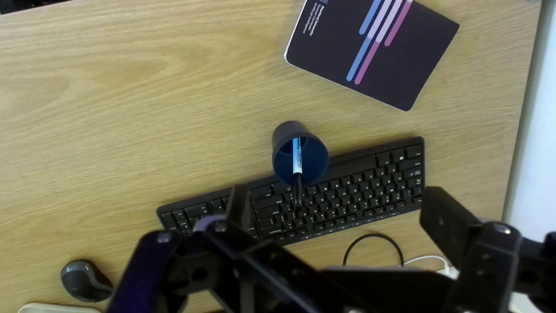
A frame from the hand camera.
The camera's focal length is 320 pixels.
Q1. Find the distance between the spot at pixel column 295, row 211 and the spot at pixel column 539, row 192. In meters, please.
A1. about 0.448 m

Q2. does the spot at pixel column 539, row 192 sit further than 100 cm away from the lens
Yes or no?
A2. no

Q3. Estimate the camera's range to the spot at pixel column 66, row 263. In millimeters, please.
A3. about 562 mm

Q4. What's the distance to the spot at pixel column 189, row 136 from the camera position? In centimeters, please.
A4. about 48.4 cm

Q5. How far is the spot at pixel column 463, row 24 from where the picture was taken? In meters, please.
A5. about 0.465 m

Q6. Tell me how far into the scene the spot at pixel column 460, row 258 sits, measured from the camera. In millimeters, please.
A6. about 128 mm

